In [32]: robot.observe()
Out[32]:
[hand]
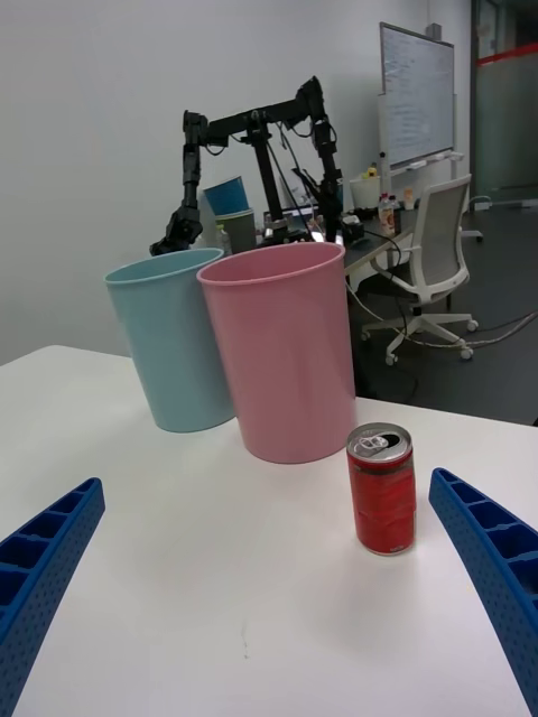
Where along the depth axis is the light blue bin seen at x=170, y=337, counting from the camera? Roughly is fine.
2 feet.
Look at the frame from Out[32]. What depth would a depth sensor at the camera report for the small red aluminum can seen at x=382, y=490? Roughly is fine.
1 foot.
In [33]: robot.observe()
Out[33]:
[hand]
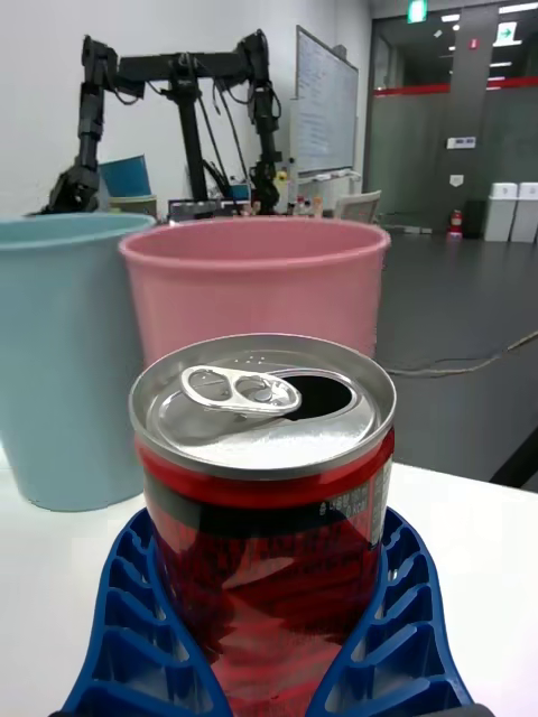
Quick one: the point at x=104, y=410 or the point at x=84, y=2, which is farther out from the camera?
The point at x=84, y=2.
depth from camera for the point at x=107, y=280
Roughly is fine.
1 foot.
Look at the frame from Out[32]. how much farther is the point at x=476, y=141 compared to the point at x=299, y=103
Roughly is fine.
17 feet.
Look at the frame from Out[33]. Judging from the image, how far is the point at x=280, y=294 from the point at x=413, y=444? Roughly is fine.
6 feet.
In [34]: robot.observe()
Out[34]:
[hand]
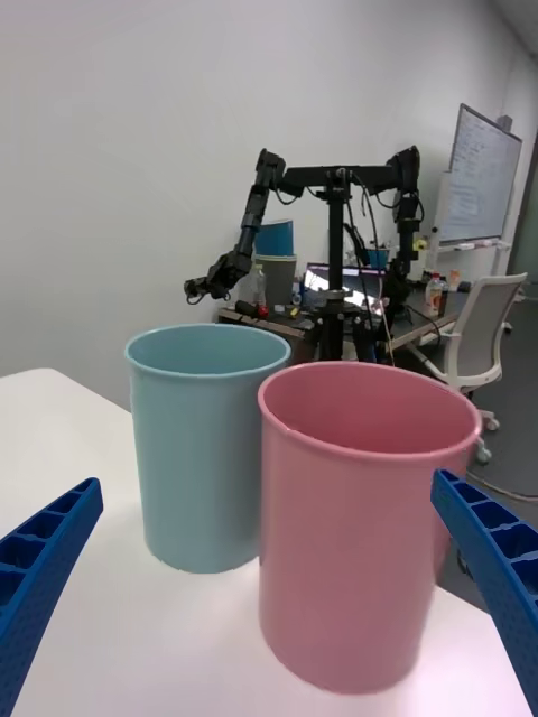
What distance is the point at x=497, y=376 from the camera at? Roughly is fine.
8 feet.
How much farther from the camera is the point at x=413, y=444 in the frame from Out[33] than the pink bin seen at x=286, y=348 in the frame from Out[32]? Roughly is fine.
5 feet.
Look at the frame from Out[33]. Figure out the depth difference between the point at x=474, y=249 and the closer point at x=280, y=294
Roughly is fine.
17 feet.
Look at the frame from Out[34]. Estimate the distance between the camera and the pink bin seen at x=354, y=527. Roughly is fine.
1 foot.
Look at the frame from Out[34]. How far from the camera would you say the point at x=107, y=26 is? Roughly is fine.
4 feet.
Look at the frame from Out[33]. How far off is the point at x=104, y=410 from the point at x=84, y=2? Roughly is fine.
7 feet.
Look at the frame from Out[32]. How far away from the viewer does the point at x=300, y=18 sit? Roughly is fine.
9 feet.
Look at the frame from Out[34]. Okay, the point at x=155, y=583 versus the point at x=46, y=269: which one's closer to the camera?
The point at x=155, y=583.
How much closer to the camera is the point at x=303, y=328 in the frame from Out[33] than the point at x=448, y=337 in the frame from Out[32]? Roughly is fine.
7 feet.
